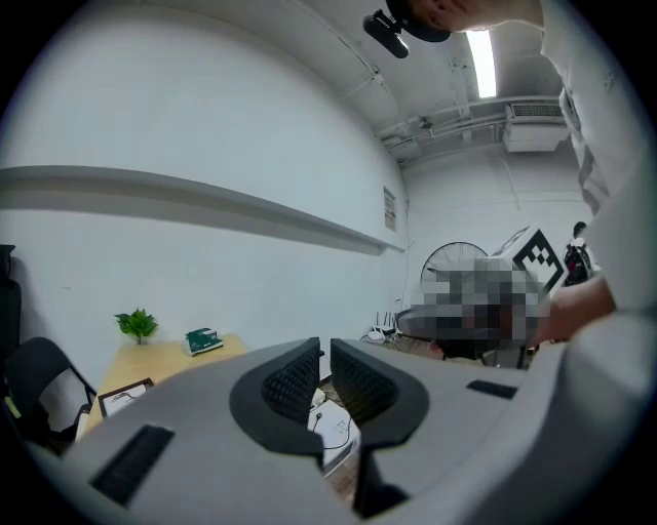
Point (402, 349) has a depth from the camera of 177 centimetres.
Point (431, 235) sits 223 centimetres from the camera.
Comparing how far point (398, 364) and point (392, 147) are from the camera, the nearer is point (398, 364).
Measured from the camera, point (397, 273) is 236 centimetres away.
Checking point (404, 233) against point (290, 338), the farther from the camera turns out to be point (404, 233).
The distance separating point (397, 273) and point (431, 235) is roughly 85 centimetres.
